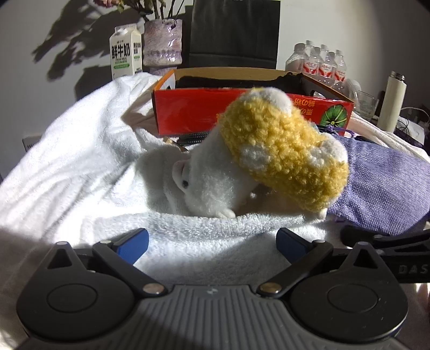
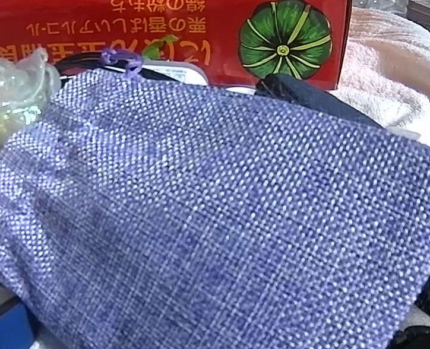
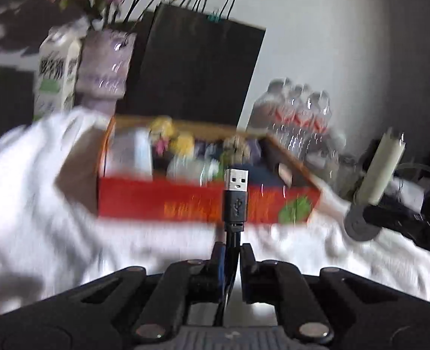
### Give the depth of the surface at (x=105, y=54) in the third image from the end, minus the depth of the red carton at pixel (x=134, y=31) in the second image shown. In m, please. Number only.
0.282

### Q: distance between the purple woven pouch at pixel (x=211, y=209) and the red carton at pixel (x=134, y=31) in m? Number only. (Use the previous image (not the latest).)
0.188

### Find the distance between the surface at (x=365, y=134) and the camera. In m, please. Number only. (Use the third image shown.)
0.855

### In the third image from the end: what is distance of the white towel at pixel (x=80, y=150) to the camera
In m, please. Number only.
0.256

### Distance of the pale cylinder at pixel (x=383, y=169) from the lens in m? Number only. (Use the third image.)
0.596

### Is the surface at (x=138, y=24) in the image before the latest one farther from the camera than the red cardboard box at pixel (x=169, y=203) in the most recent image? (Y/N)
N.

